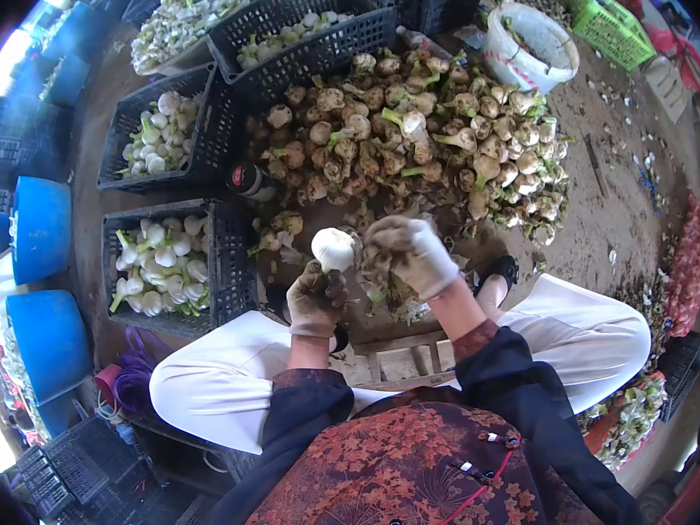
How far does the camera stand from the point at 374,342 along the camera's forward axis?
68.0 cm

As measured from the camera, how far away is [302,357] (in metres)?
0.386

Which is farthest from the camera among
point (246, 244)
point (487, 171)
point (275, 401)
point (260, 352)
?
point (246, 244)

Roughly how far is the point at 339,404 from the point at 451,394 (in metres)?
0.186

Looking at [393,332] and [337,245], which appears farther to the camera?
[393,332]

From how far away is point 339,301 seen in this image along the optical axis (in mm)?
410

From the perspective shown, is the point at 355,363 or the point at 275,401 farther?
the point at 355,363

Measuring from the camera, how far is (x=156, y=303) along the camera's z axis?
1.929ft

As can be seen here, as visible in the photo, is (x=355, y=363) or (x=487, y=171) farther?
(x=355, y=363)

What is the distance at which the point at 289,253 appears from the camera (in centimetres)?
68.9

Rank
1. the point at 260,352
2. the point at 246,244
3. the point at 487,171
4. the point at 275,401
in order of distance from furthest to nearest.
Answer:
1. the point at 246,244
2. the point at 487,171
3. the point at 260,352
4. the point at 275,401

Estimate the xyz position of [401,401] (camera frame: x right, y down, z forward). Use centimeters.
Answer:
(8.3, 22.8, 39.9)

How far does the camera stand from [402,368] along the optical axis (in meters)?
0.701

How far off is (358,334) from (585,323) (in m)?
0.531

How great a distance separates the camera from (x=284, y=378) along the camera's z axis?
14.60 inches

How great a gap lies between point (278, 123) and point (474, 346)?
64.9 centimetres

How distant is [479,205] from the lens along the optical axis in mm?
566

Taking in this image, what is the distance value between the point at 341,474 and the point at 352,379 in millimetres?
531

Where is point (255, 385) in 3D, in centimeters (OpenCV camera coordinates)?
(-15.2, 19.6, 38.3)

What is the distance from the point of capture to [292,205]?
66.9 cm

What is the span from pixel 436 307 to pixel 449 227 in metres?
0.365

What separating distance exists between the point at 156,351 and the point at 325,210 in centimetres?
79.5

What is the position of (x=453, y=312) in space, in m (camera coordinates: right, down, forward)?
(0.134, 0.065, 0.329)
